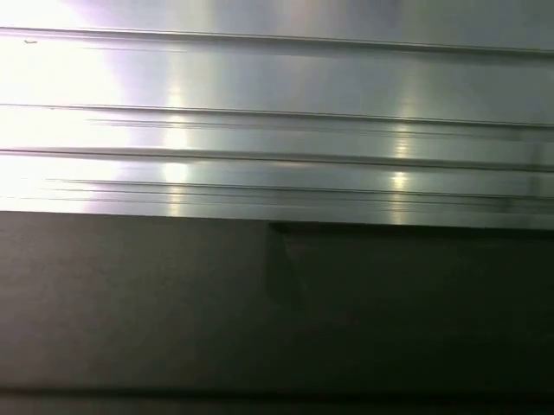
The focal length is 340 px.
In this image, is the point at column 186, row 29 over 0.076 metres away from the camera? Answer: Yep.
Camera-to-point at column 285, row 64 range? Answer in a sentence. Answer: The z-distance from the camera to the point at column 285, row 64 is 0.203 metres.
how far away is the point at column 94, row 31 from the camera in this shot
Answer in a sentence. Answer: The camera sees the point at column 94, row 31 at a depth of 0.187 metres.
